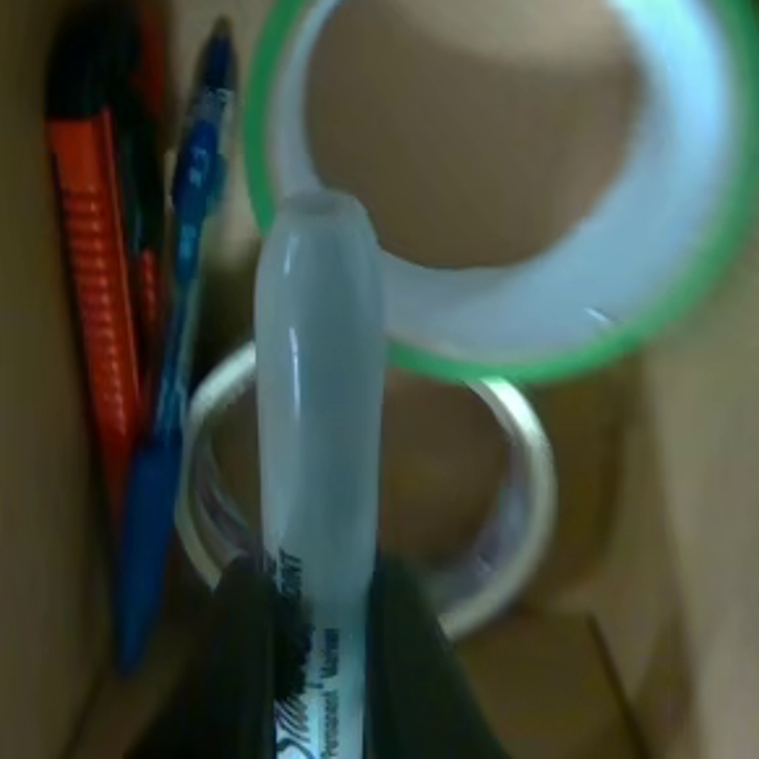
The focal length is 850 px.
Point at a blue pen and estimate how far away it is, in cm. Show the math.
Pixel: (202, 168)
Edge pixels: (126, 672), (221, 21)
Apparent size = √((221 - 126)² + (672 - 21)²) = 658 px
Actual size ≈ 16.4 cm
Distance from the camera = focal length · actual size / apparent size = 850 · 16.4 / 658 = 21.2 cm
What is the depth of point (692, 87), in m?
0.169
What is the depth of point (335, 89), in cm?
19.5
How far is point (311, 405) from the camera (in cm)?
7.8
